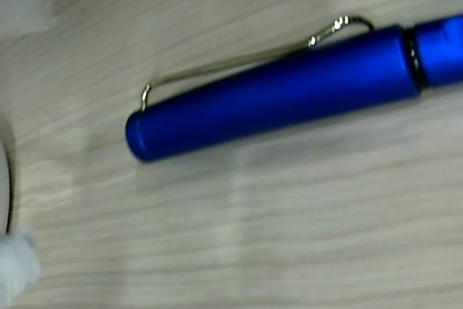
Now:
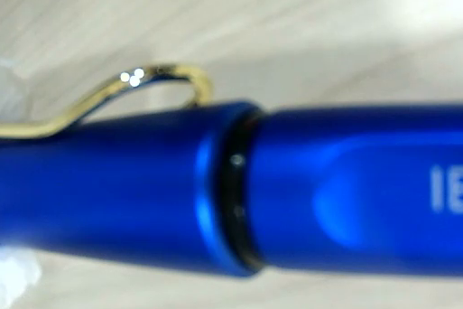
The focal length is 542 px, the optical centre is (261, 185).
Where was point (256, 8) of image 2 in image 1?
out of view
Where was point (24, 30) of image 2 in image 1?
out of view
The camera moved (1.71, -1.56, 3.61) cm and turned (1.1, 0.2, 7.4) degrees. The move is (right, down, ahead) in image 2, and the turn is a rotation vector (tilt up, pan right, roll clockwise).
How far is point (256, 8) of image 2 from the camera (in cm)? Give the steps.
Match in image 1: out of view, so can't triangulate
Depth ≈ 6.9 cm
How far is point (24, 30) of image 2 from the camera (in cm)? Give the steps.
Match in image 1: out of view, so can't triangulate
Depth ≈ 10.6 cm
